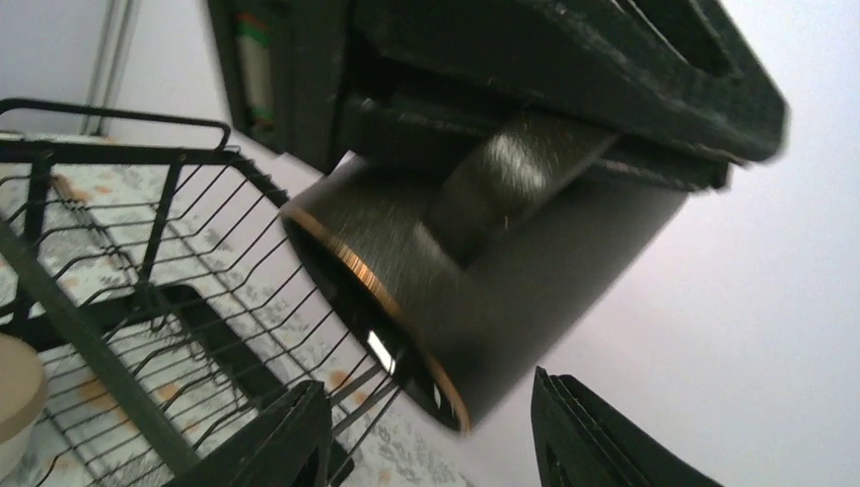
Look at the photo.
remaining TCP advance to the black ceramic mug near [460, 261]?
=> About 1.3 centimeters.
